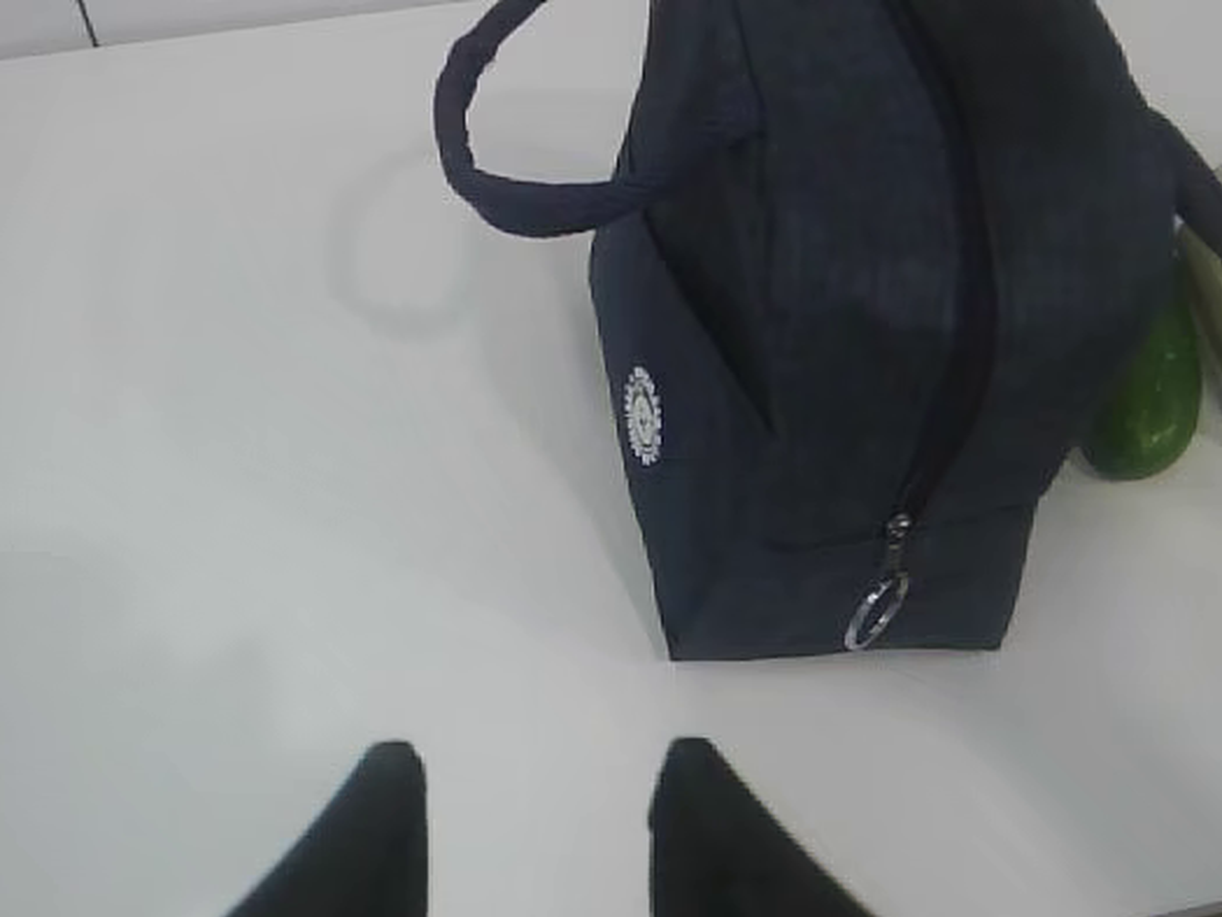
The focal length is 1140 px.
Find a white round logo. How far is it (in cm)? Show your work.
Location: (643, 401)
Edges: (636, 369), (651, 463)
Apparent size = √((651 − 636)² + (463 − 369)²) = 95 px
Real size ≈ 3.3 cm
Depth = focal length × real size / apparent size = 1140 × 3.3 / 95 = 39.6 cm
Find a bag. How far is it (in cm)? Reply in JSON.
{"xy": [881, 268], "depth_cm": 28.3}
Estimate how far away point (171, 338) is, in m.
0.516
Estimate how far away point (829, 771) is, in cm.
38.9
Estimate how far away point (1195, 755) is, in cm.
38.9
